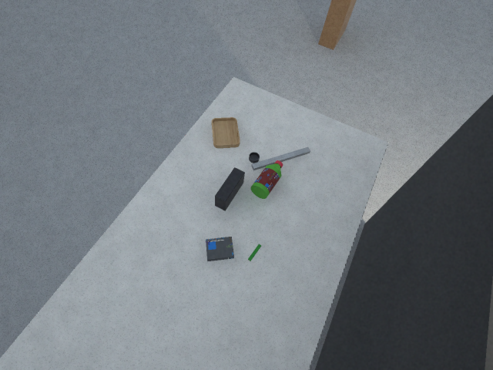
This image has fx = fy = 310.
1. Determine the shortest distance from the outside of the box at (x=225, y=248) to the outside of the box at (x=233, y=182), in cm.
10
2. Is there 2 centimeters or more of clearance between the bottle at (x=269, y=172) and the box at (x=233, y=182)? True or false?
true
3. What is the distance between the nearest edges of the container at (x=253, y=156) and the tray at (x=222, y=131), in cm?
6
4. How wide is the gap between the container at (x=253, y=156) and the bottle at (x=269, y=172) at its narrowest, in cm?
5
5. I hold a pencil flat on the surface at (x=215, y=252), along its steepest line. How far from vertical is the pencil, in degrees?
90
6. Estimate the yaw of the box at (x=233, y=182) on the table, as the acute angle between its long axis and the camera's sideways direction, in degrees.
62
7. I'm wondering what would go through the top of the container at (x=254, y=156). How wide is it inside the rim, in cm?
4
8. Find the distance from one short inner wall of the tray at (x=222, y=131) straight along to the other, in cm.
13
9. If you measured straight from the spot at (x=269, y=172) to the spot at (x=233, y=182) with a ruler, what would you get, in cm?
13
